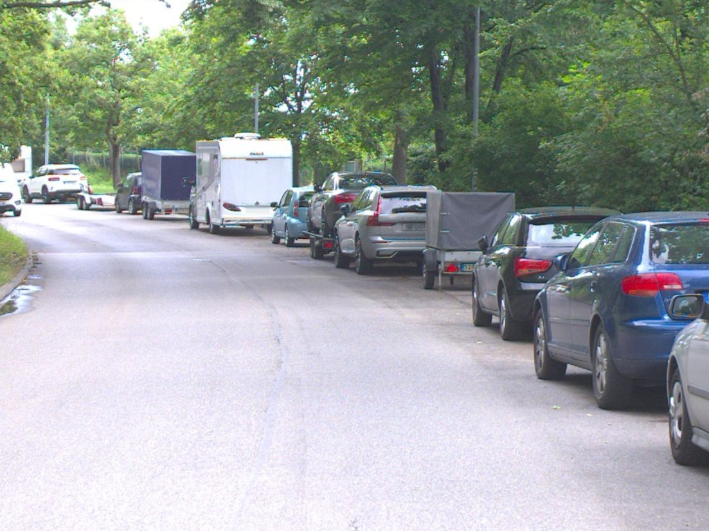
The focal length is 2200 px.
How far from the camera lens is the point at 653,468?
12.9 metres

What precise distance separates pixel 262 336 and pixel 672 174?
30.7ft

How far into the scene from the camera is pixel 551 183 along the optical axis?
40.4 metres

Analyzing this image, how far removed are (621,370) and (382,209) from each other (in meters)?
24.3

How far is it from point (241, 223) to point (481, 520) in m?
53.8

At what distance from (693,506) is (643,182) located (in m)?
20.1

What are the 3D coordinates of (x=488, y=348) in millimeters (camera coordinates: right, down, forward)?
(1381, 846, 22618)

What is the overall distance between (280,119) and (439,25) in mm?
30835

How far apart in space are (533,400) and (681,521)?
20.5 feet

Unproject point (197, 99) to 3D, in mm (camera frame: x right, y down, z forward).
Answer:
(-5564, -5876, 78198)

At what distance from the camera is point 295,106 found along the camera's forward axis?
7764 centimetres

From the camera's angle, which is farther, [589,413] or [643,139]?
[643,139]

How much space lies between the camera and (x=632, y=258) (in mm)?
15742

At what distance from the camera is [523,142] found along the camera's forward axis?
4051 cm

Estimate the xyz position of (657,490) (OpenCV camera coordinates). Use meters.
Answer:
(1.64, 1.21, 11.87)

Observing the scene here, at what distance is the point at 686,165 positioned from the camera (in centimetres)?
2743

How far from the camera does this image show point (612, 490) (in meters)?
11.9

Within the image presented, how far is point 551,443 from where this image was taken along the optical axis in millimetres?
14028

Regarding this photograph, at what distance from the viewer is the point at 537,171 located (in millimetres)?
40342
